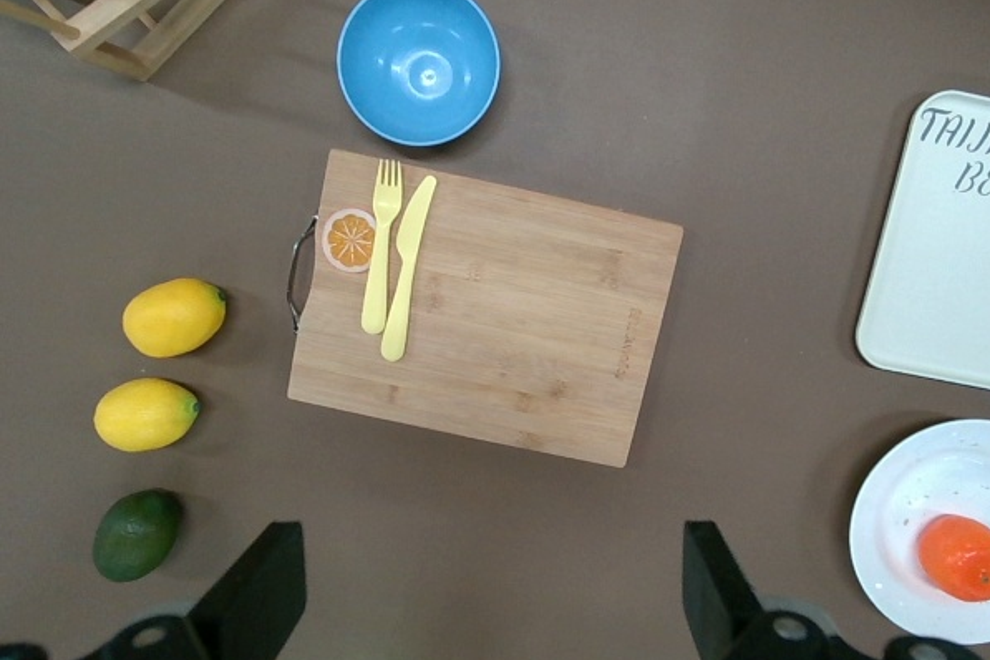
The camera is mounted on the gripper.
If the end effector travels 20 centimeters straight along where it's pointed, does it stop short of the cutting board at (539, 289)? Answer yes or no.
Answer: yes
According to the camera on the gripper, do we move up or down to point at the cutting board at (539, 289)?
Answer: up
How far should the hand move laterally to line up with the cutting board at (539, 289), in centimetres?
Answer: 1.3 centimeters to the right
